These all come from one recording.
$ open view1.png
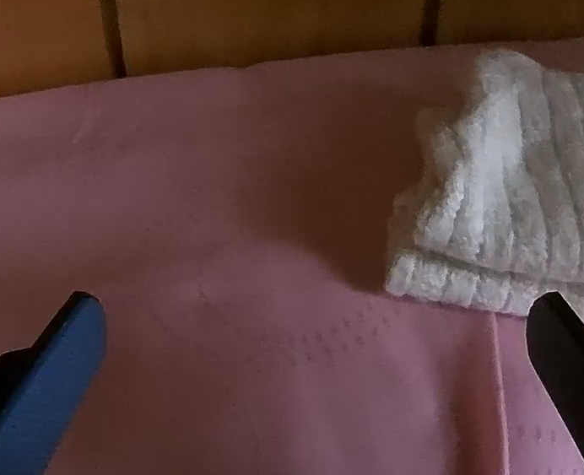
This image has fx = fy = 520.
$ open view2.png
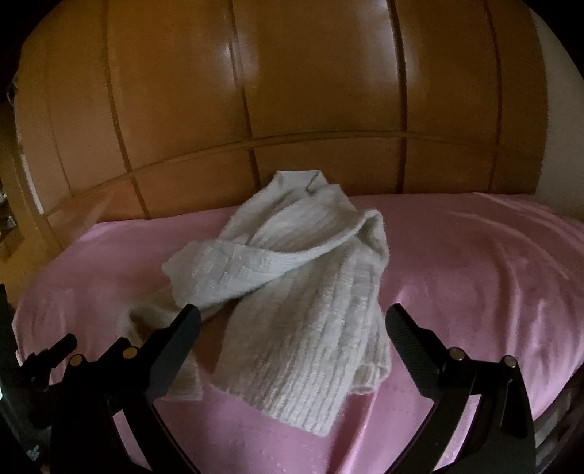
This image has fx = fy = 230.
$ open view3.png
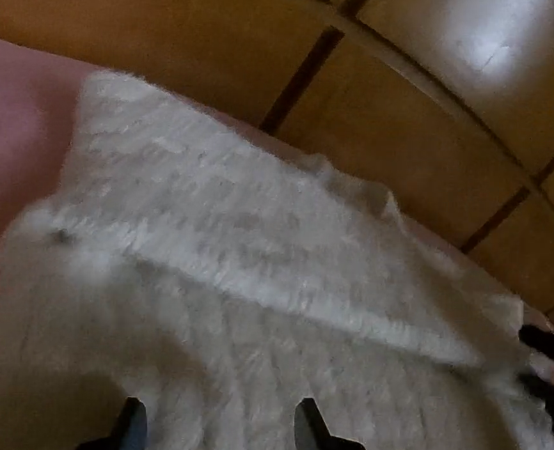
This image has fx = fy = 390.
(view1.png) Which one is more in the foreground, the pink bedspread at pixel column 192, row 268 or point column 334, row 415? point column 334, row 415
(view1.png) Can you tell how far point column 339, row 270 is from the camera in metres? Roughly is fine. about 0.36 m
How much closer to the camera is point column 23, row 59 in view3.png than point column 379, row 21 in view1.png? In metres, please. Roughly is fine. 0.28 m
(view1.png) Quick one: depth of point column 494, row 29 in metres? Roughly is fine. about 0.66 m
